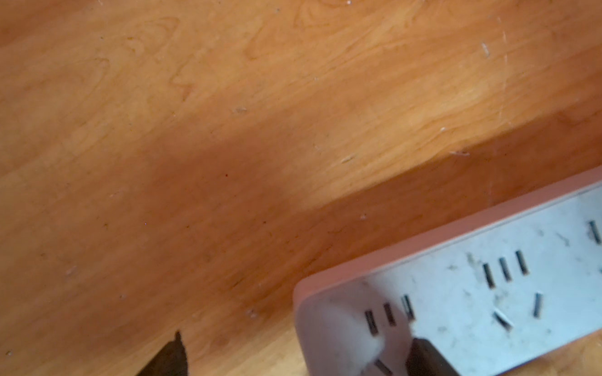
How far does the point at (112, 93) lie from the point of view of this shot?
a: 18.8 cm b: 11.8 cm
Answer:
b
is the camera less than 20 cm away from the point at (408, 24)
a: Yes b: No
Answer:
a
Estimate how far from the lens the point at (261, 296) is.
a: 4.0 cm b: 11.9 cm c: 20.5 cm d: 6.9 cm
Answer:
b
